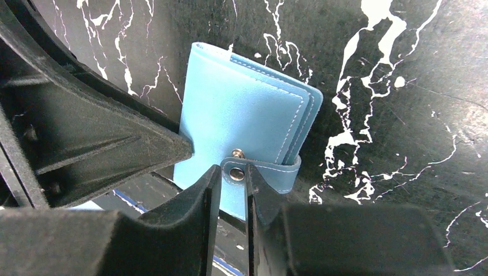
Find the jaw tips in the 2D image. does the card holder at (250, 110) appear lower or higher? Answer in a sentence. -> In the 2D image, the card holder at (250, 110) appears higher than the jaw tips.
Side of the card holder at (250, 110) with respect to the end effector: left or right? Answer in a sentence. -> The answer is right.
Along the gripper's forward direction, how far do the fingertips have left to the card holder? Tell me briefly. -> About 0.7 in, forward only.
